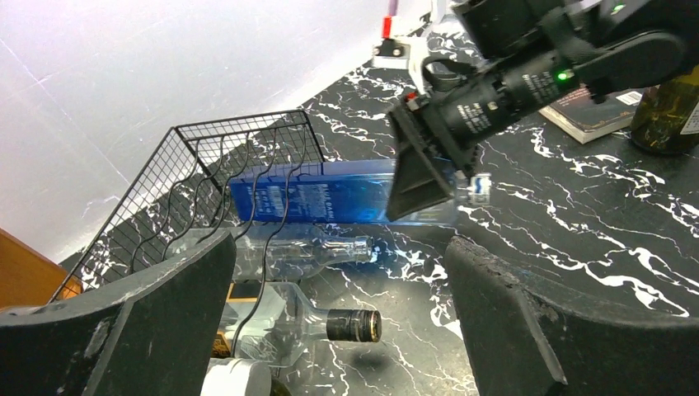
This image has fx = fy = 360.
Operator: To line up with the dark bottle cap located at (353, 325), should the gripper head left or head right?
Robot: right
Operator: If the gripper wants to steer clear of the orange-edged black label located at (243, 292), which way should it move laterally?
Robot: right
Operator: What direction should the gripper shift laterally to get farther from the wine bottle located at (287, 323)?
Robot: right
